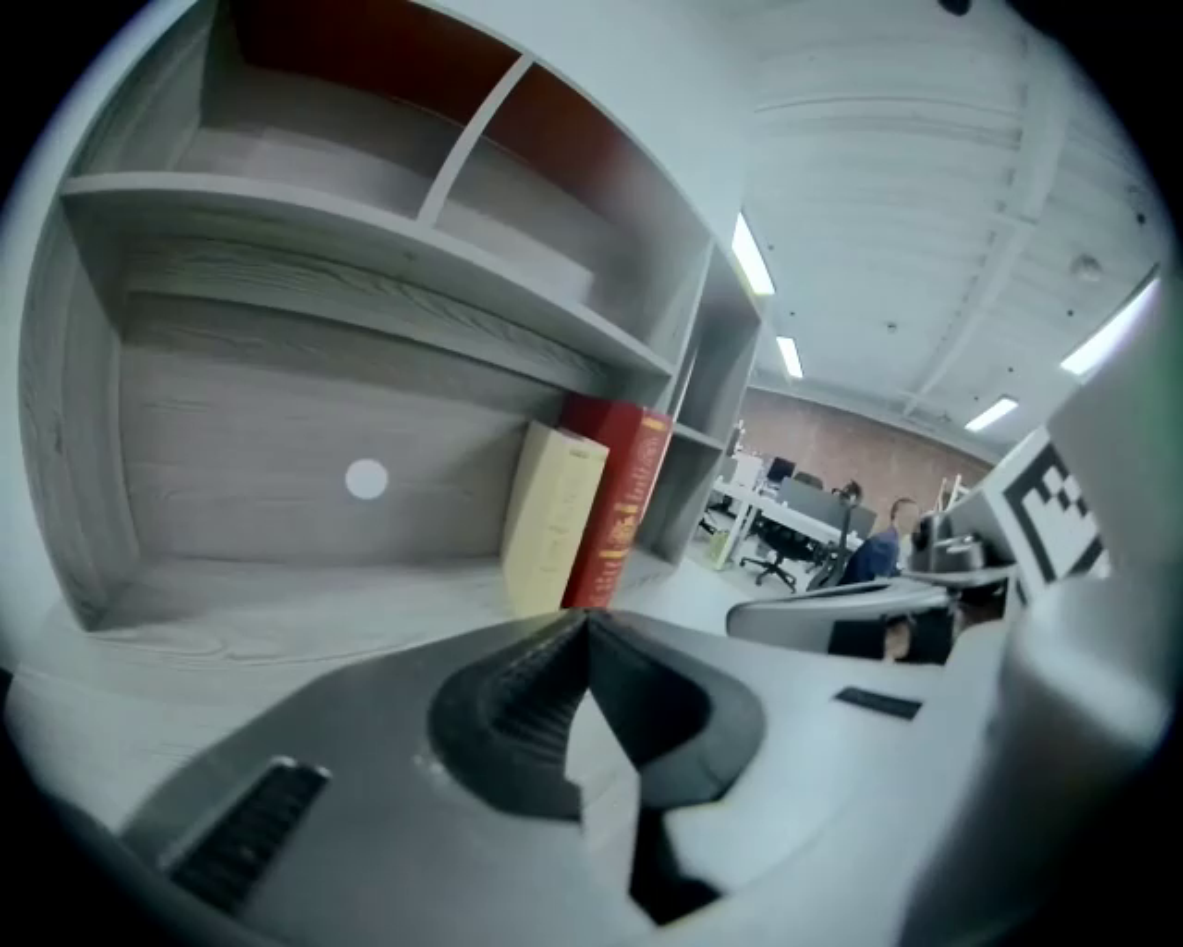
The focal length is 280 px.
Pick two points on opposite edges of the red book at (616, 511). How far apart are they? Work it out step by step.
Actual span: about 22.2 cm
Opposite edges: (616, 402), (616, 585)
Apparent span = 585 - 402 = 183 px
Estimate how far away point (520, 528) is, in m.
0.34
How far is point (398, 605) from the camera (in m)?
0.25
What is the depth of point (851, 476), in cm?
342.7
